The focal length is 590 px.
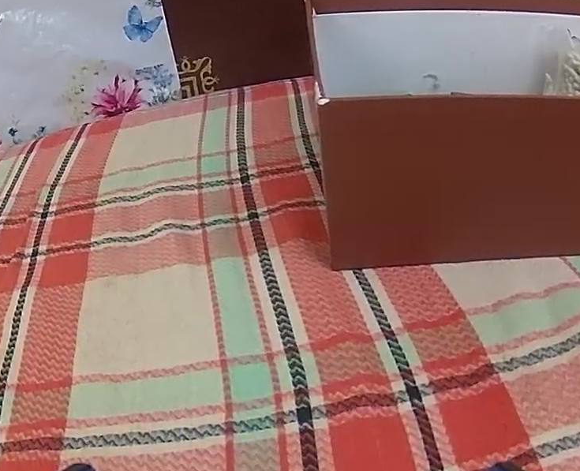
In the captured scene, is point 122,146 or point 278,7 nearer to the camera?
point 122,146

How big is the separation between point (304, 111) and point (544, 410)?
0.33 metres

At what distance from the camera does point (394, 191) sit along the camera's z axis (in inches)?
11.40

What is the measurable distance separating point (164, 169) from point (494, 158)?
0.835ft

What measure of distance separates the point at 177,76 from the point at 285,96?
0.388ft

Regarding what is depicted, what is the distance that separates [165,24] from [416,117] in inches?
13.74

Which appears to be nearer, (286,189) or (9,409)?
(9,409)

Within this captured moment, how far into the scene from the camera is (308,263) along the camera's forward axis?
0.33 metres

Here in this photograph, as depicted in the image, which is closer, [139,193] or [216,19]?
[139,193]

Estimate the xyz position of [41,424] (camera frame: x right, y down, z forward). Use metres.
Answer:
(-0.119, 0.086, 0.252)

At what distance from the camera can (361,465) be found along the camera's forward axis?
21.9cm

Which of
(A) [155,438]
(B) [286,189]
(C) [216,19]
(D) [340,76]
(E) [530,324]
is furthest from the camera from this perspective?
(C) [216,19]

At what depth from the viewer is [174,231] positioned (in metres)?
0.37

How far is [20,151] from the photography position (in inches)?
20.24

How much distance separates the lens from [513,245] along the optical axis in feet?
1.02

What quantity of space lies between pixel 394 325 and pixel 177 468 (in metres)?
0.12

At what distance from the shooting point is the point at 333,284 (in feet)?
1.03

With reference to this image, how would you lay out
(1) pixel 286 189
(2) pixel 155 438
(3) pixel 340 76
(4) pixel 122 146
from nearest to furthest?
(2) pixel 155 438
(1) pixel 286 189
(3) pixel 340 76
(4) pixel 122 146

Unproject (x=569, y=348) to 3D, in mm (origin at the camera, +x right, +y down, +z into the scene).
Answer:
(133, 50, 253)

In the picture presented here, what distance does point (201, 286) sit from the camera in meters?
0.32

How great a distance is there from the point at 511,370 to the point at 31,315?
0.26 meters

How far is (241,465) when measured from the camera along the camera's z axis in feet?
0.74

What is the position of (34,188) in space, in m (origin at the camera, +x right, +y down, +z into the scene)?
(-0.207, -0.043, 0.448)
